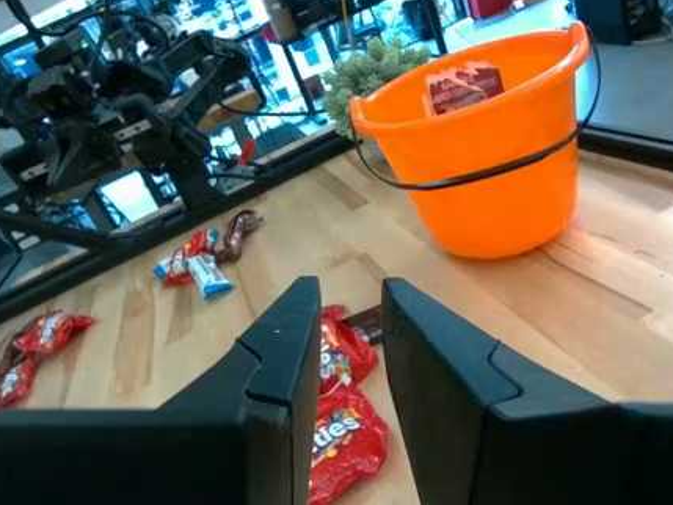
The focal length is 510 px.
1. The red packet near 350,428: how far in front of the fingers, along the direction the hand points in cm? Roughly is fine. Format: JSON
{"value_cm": 14}
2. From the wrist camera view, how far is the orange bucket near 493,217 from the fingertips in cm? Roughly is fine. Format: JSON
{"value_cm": 27}
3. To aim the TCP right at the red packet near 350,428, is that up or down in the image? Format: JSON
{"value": "down"}
